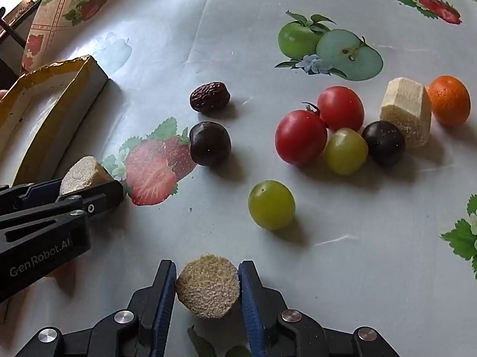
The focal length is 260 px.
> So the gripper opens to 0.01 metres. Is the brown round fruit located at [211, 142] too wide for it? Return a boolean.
True
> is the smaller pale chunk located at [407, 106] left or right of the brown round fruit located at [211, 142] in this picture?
Right
